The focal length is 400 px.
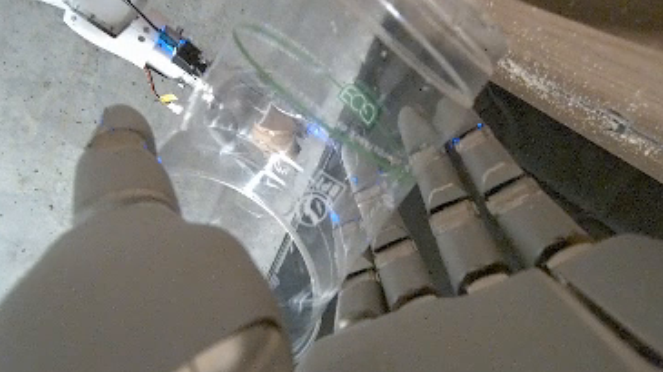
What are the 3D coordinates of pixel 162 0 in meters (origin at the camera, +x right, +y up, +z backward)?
(-0.351, 0.355, -0.877)

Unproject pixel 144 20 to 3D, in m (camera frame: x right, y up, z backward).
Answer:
(-0.244, 0.198, -0.549)

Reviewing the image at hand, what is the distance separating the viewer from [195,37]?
3.080ft

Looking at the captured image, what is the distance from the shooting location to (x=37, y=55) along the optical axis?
0.833m

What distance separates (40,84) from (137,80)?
0.177 metres

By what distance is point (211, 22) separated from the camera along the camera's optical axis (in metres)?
0.939

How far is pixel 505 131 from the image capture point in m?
0.698

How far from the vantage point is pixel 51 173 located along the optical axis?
37.38 inches

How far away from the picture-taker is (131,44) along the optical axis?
21.52 inches

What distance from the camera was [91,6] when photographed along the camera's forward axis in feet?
1.719

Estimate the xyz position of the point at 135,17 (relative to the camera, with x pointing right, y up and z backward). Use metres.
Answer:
(-0.253, 0.201, -0.545)

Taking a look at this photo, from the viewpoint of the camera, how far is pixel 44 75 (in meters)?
0.854

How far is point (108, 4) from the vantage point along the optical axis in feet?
1.740
